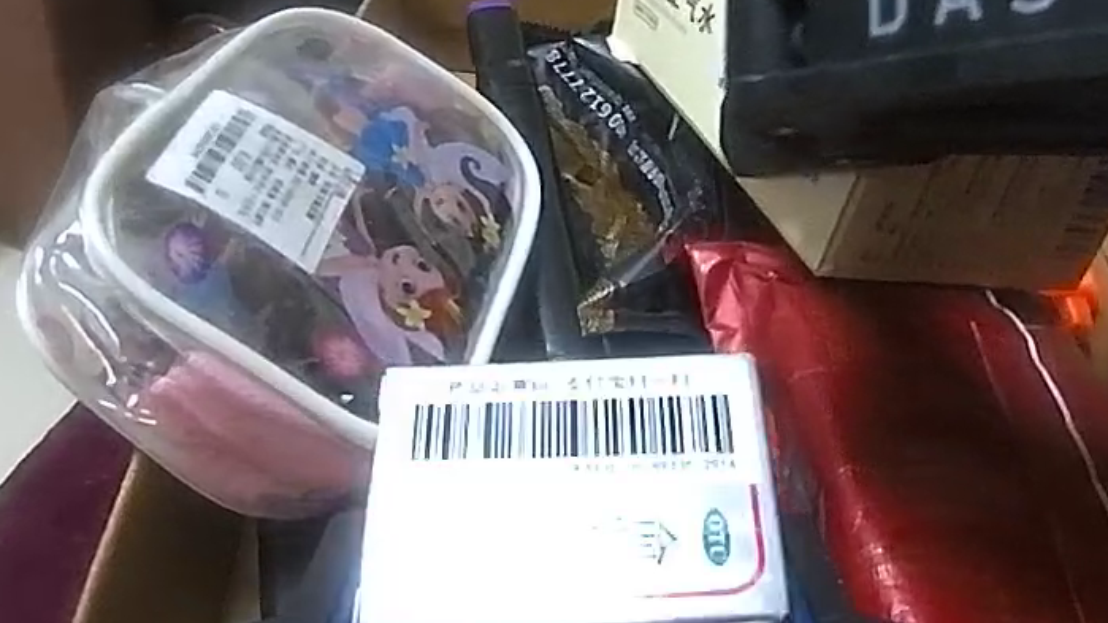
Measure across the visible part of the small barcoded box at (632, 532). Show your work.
Actual size ≈ 4.5 cm
Opposite edges: (362, 546), (779, 525)
Size in pixels = √((779 − 362)² + (546 − 525)²) = 418 px
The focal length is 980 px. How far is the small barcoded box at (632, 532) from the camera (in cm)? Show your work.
Depth = focal length × actual size ÷ size in pixels = 980 × 4.5 ÷ 418 = 10.6 cm
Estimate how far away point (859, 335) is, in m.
0.15
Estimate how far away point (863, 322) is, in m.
0.15
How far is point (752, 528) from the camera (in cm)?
10.1
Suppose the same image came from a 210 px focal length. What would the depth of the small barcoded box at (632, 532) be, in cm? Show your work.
Depth = focal length × actual size ÷ size in pixels = 210 × 4.5 ÷ 418 = 2.3 cm
